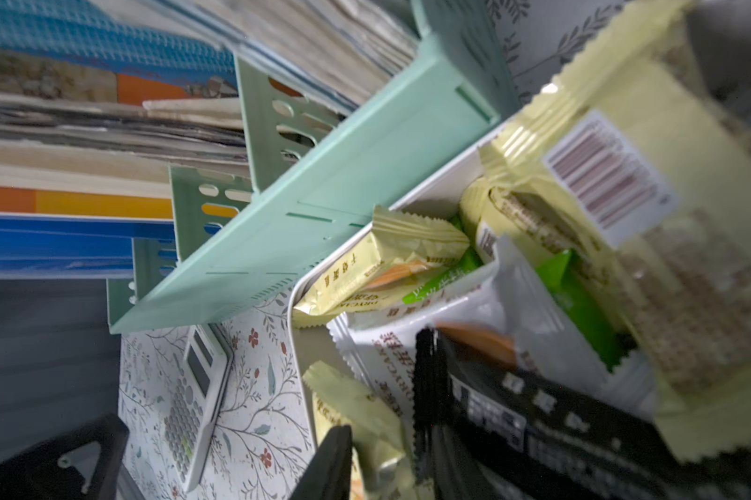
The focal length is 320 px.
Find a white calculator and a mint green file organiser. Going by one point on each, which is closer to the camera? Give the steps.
White calculator: pixel (197, 393), depth: about 32.3 cm
Mint green file organiser: pixel (450, 97), depth: about 8.6 cm
Compare the depths: 8.6 < 32.3
Closer to the camera: mint green file organiser
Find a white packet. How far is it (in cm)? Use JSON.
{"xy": [500, 300], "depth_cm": 8.7}
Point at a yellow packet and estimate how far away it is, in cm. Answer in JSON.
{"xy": [410, 246], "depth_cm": 11.7}
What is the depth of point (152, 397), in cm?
45.2
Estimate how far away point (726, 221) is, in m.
0.058
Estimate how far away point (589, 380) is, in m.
0.083
